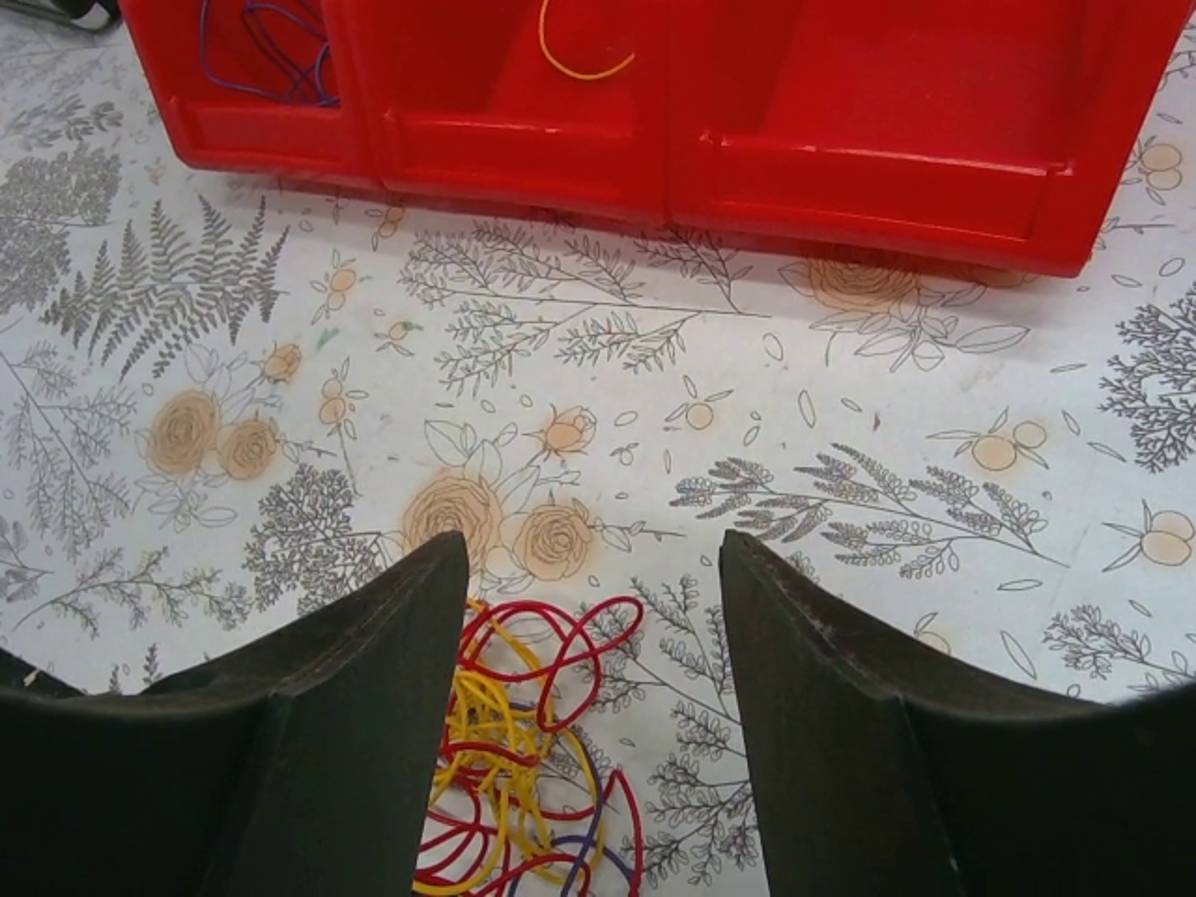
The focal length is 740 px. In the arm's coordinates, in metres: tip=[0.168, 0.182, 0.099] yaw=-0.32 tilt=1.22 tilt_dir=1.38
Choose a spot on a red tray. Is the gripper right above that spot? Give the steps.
Red tray: pixel (948, 129)
Where the gripper would land: (690, 604)
Offset right in the picture ≈ 0.095 m
Offset up in the picture ≈ 0.153 m
Picture right, in the arm's axes = (cos(yaw), sin(yaw)) = (cos(-0.32), sin(-0.32)) = (0.949, -0.315)
Picture up, in the arm's axes = (-sin(yaw), cos(yaw)) = (0.315, 0.949)
Move = offset right × picture right + offset up × picture up = 0.095 × (0.949, -0.315) + 0.153 × (0.315, 0.949) = (0.138, 0.115) m
New position = tip + move = (0.168, 0.182) + (0.138, 0.115) = (0.306, 0.297) m
Distance to move = √(0.138² + 0.115²) = 0.180 m
Lined up (within 0.02 m)? 0.180 ≥ 0.02, so no
